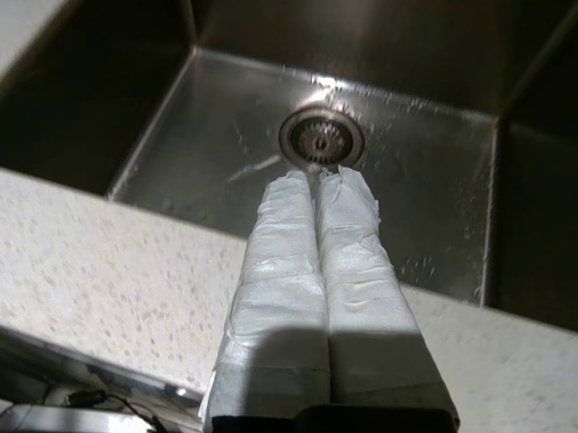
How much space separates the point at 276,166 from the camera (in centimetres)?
54.9

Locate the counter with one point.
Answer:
(28,241)

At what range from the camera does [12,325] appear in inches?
9.93

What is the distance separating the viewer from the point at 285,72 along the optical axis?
628 millimetres

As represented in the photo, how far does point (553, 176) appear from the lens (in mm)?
445

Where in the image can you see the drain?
(321, 137)

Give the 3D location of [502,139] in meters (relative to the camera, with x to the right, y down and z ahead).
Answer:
(0.268, -0.097, 0.575)

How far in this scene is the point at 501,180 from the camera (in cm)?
54.1

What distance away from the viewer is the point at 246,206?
1.705ft

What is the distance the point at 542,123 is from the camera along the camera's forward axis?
497mm

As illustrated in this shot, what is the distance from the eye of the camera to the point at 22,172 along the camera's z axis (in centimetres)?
38.7
